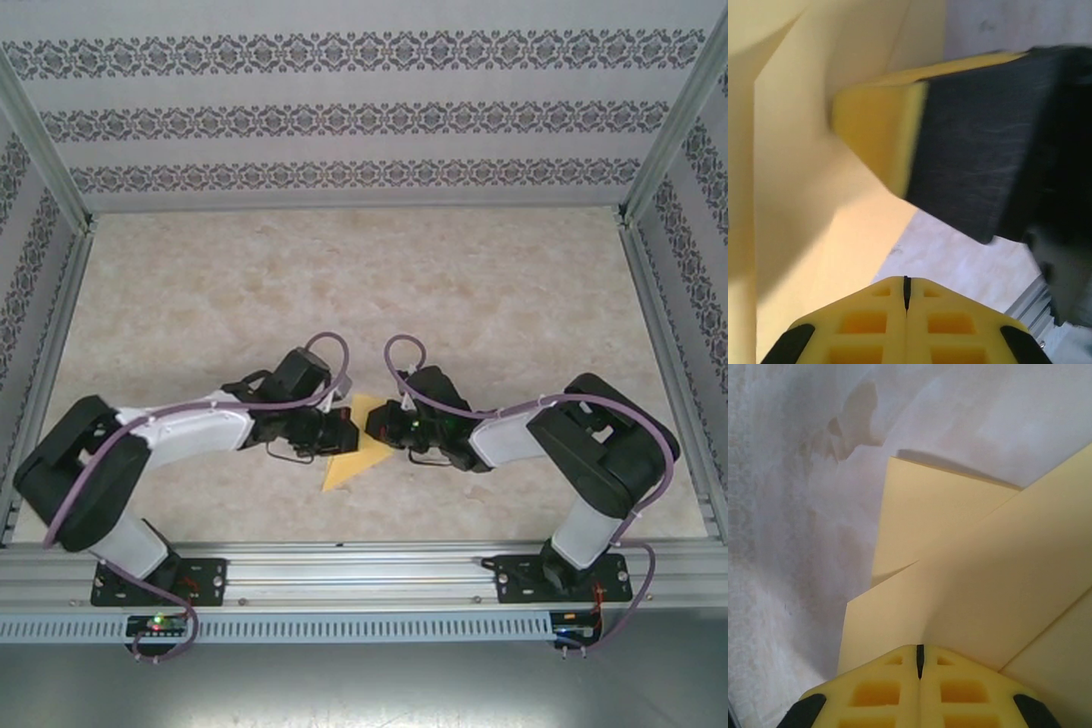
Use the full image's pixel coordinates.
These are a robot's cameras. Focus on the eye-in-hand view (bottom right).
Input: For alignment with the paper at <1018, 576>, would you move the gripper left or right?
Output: right
